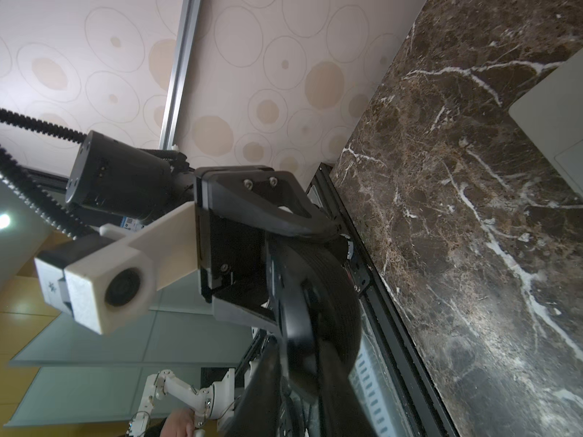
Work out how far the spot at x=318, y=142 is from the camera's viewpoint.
approx. 702 millimetres
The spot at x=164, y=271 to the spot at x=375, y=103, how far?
approx. 562 millimetres
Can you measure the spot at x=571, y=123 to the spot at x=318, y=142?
approx. 522 millimetres
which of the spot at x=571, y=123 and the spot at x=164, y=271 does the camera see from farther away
the spot at x=571, y=123
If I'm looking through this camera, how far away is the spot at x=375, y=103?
approx. 561 millimetres
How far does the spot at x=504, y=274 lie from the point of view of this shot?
approx. 266 millimetres
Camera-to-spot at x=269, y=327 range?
approx. 162 millimetres
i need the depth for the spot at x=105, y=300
approx. 120 millimetres
